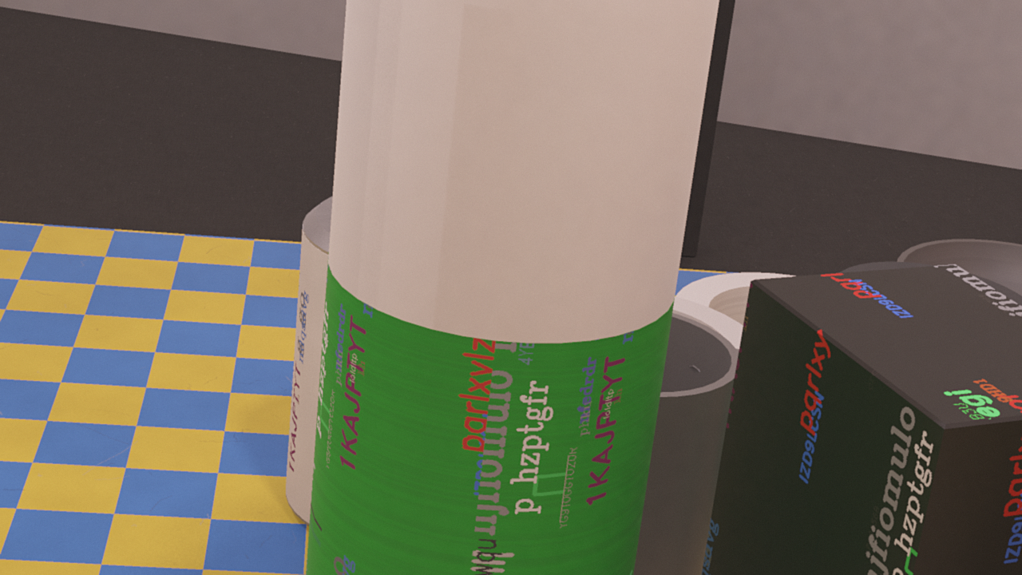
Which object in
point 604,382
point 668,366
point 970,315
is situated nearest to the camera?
point 604,382

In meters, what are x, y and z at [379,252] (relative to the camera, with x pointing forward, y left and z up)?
(0.426, 0.031, 0.008)

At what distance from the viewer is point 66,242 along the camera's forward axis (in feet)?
2.80

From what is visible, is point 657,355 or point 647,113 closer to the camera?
point 647,113

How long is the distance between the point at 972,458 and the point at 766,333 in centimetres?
7.5

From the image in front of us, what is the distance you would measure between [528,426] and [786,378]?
7.3 centimetres

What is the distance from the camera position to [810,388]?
0.45 metres

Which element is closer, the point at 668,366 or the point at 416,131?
the point at 416,131

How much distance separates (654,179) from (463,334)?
57 mm

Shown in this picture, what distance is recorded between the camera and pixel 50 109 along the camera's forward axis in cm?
376.2

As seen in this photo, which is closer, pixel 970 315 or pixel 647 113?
pixel 647 113

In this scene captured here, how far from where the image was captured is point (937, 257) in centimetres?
89.2

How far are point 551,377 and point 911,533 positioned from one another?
0.295 feet

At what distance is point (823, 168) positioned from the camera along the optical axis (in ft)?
12.91

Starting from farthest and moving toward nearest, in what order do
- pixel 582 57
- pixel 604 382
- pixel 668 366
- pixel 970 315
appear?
pixel 668 366
pixel 970 315
pixel 604 382
pixel 582 57

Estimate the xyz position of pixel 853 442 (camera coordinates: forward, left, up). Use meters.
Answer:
(0.437, -0.082, -0.037)

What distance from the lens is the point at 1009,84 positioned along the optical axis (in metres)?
4.02

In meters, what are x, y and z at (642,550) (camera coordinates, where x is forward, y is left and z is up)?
(0.568, -0.041, -0.082)

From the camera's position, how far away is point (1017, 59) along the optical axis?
3999 millimetres

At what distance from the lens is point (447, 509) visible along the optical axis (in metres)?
0.44

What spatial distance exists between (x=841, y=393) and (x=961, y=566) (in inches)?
1.94

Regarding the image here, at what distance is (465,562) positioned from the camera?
44.4 centimetres

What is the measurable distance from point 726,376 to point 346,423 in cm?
15.8
